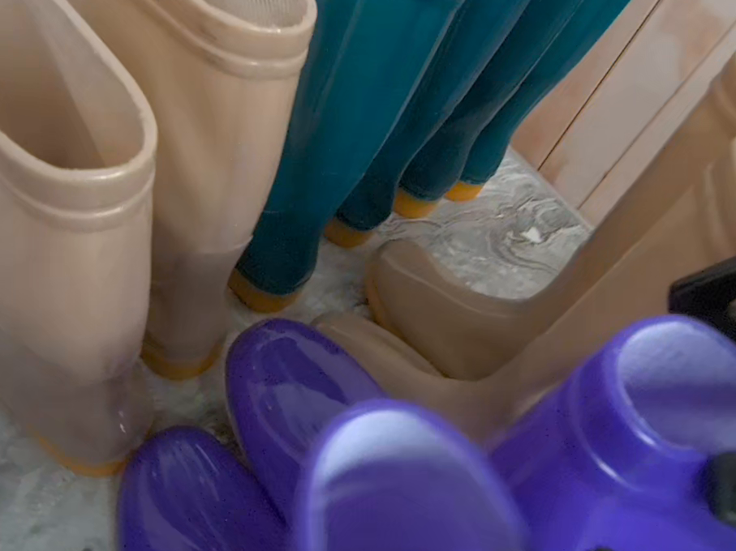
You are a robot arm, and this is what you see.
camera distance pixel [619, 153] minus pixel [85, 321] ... 460 millimeters
